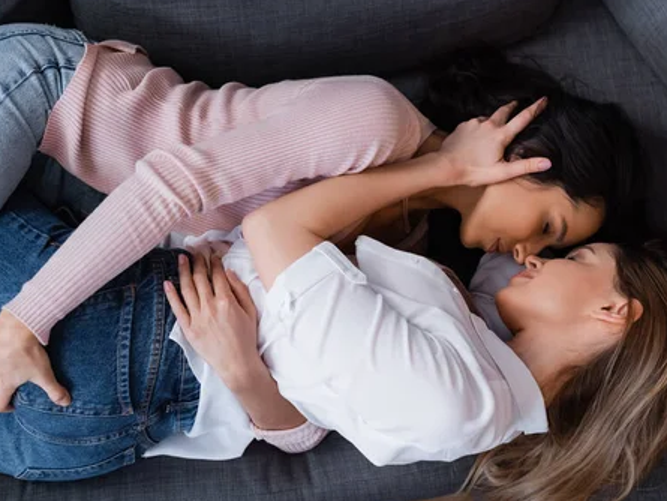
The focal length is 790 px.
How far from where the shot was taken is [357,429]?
1.05 metres

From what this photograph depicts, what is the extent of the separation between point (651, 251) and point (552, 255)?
0.15m

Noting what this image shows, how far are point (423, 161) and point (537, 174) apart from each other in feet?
0.56

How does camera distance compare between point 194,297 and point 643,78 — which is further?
point 643,78

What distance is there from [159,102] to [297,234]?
312 mm

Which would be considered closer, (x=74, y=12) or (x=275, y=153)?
(x=275, y=153)

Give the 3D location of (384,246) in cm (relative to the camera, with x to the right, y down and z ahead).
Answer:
(7, -1, 111)

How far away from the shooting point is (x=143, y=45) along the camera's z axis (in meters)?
1.30

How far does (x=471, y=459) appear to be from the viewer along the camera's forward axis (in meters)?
1.30

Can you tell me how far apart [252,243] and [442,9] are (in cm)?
53

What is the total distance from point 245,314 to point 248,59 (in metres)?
0.47

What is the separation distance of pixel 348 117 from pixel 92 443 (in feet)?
2.00

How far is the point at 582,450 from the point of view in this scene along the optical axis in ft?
3.86

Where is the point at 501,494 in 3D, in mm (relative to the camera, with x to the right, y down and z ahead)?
(263, 382, 1231)

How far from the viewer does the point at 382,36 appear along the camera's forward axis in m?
1.33

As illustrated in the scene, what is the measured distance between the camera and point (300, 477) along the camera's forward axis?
1.29m

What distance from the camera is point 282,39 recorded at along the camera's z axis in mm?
1314

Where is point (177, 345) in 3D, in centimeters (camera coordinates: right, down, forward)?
(-23, 14, 117)

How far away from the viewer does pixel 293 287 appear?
3.39 feet

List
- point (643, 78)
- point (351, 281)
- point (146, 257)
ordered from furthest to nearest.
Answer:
point (643, 78) > point (146, 257) > point (351, 281)

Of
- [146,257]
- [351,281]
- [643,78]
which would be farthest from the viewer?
[643,78]

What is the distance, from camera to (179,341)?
3.73 ft

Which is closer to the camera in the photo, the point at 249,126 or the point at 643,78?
the point at 249,126
